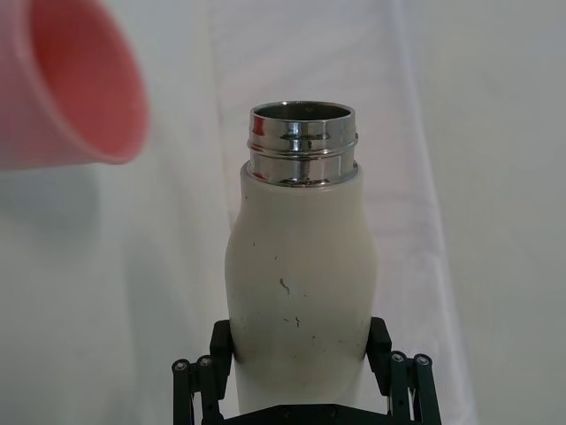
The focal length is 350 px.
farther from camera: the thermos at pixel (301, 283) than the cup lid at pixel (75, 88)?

No.

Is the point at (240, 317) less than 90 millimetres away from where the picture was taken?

No.

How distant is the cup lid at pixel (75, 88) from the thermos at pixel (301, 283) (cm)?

~13.5 centimetres.

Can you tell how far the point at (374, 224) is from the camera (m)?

~0.483 metres.

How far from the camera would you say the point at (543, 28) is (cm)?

~56.2 centimetres.

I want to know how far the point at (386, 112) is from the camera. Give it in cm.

~49.2 centimetres.

